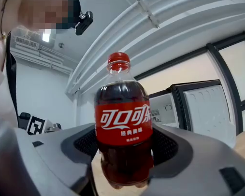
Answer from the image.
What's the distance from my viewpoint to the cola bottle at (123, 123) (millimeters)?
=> 73 millimeters
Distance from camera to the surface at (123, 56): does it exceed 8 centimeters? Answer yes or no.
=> yes
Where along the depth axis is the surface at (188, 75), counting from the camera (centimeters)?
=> 71.3 centimeters
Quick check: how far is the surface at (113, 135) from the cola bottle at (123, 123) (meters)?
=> 0.017 meters
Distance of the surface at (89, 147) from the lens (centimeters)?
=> 8.2 centimeters
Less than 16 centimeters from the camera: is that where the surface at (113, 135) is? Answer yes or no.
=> yes
